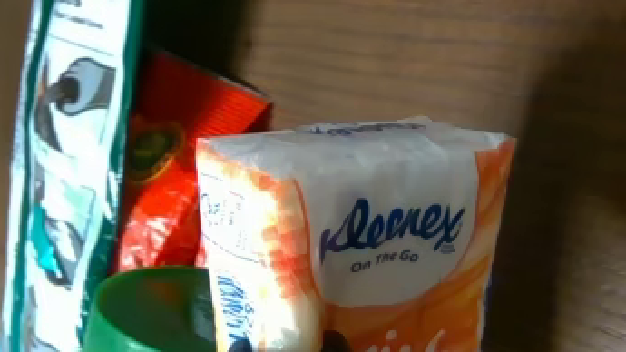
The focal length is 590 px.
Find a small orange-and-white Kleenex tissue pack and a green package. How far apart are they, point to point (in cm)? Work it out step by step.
Small orange-and-white Kleenex tissue pack: at (351, 209), depth ≈ 8.2 cm
Green package: at (82, 57), depth ≈ 20.4 cm
Offset across the image ≈ 9.0 cm
Depth offset = 20.4 - 8.2 = 12.2 cm
Distance = √(offset across the image² + depth offset²) = √(9.0² + 12.2²) = 15.2 cm
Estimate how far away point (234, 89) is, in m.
0.208
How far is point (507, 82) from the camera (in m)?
0.134
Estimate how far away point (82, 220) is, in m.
0.207
